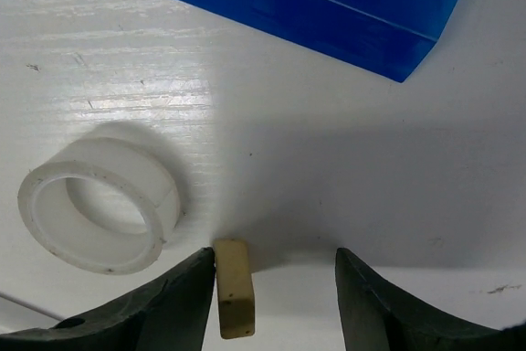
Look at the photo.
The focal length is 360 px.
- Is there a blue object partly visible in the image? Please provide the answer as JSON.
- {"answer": "yes"}
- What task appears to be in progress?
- Picking up or placing a small object
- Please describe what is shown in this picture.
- The picture shows a white surface with a white ring-shaped object, a small tan block near a pair of black gripper fingers, and part of a blue object at the top.
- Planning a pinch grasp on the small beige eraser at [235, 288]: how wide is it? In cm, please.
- Close to 1.3 cm.
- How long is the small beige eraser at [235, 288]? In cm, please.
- About 3.8 cm.
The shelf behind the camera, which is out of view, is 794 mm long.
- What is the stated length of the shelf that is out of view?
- 794 mm
